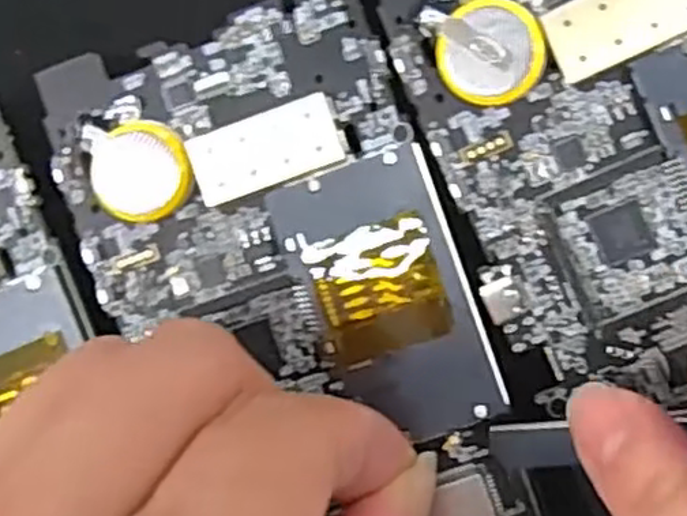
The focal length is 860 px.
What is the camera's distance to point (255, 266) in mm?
180

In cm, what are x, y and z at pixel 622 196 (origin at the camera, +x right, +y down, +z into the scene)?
(5.3, -1.2, 16.0)

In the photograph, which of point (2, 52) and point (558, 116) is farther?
point (2, 52)

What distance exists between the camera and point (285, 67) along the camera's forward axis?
175 millimetres

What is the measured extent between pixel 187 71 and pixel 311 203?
3.8 cm

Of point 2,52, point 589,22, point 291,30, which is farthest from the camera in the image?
point 2,52

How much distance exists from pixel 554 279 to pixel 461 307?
0.064ft

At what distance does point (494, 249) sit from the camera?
0.548 ft

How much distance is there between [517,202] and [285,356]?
0.058 m

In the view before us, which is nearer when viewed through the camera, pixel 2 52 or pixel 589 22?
pixel 589 22

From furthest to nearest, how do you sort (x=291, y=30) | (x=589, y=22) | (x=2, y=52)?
(x=2, y=52), (x=291, y=30), (x=589, y=22)

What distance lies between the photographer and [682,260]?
0.158m

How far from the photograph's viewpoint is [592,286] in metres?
0.163

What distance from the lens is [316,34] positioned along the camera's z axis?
0.567ft

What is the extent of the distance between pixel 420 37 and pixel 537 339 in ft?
0.209

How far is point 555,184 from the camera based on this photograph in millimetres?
162

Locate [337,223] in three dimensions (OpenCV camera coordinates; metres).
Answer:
(-0.001, -0.007, 0.174)

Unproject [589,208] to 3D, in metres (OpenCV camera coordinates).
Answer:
(0.047, -0.009, 0.161)

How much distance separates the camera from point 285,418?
13.8 centimetres

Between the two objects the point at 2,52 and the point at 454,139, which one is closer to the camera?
the point at 454,139

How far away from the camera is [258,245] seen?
0.180 m

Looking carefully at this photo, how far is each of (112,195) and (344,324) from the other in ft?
0.179
